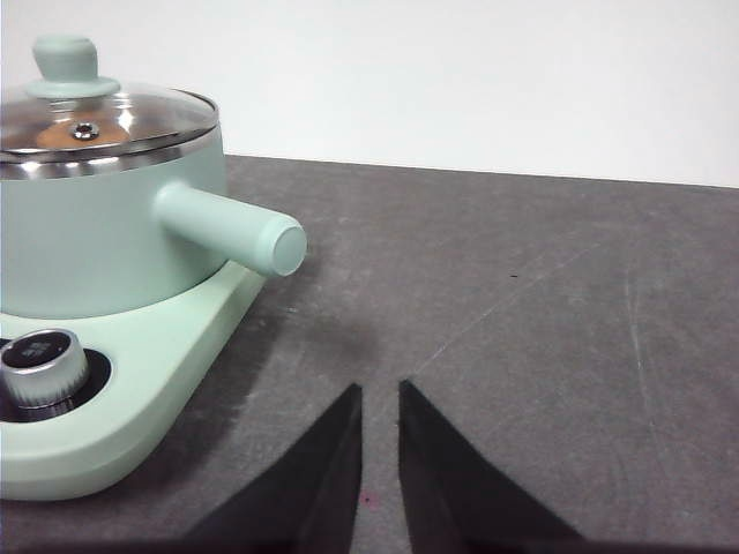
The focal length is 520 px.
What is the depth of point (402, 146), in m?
0.72
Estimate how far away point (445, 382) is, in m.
0.34
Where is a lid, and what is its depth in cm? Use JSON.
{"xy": [71, 115], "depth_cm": 26.8}
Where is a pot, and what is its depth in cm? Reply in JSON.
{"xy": [119, 218], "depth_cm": 26.9}
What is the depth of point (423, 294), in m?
0.43
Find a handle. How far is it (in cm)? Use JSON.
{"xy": [258, 237], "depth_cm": 24.0}
